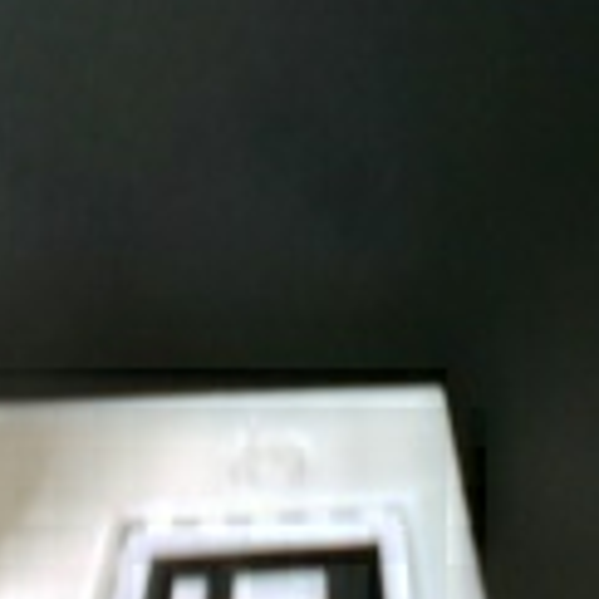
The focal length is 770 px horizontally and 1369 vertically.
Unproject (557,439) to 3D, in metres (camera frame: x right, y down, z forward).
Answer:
(0.032, 0.010, 0.096)

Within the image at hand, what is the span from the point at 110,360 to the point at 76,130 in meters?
0.02

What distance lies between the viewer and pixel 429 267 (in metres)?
0.09

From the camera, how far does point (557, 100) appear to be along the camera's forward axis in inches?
3.48

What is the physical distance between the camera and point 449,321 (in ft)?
0.31

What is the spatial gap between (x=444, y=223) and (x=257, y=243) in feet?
0.07

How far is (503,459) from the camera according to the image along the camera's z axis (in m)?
0.10

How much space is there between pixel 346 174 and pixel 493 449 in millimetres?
27

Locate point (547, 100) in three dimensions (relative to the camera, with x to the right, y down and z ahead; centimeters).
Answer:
(2.9, -1.3, 8.8)

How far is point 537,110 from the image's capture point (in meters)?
0.09

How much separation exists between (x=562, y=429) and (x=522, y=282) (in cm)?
1.2

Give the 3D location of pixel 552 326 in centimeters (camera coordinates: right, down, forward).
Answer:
(3.1, 0.2, 9.4)

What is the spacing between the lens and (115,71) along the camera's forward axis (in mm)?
89

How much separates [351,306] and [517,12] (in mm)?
27

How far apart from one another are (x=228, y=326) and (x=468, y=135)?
0.03 m

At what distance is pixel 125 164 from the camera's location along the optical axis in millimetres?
91

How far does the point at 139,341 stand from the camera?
3.74 inches

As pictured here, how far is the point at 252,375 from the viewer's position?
9.6 centimetres
